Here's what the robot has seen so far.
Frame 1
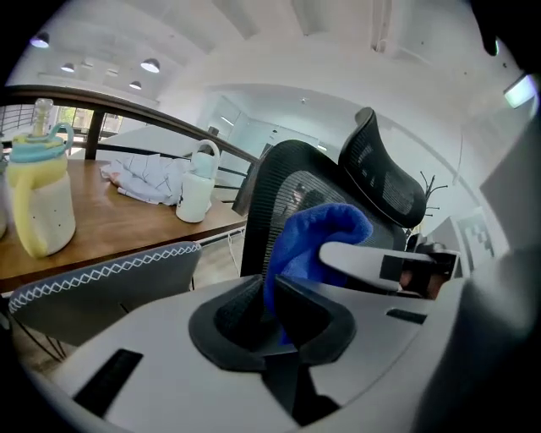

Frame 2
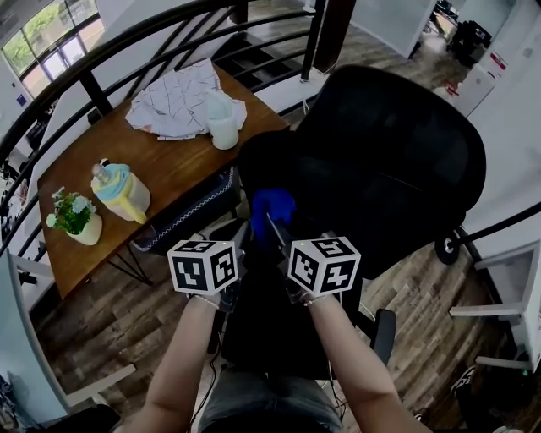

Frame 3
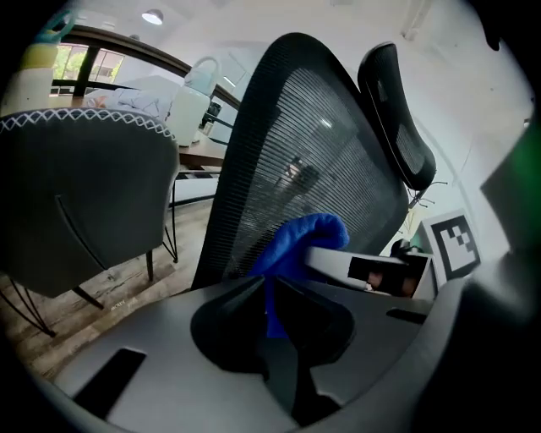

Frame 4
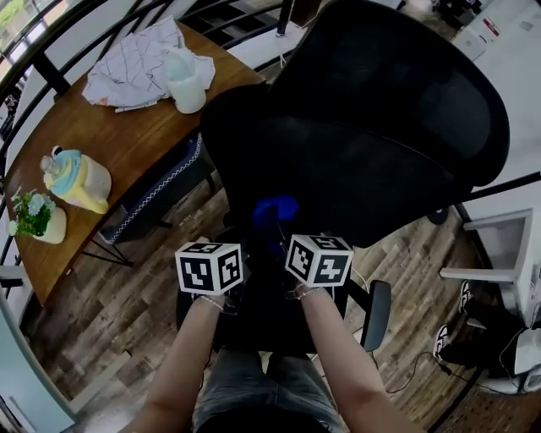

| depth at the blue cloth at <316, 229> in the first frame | 127 mm |
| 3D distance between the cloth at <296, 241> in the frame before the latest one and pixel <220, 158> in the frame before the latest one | 326 mm |
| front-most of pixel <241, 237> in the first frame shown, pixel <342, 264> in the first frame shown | pixel <342, 264> in the first frame shown |
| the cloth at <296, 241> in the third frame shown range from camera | 150 mm |
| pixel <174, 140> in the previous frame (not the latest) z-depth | 120 mm |
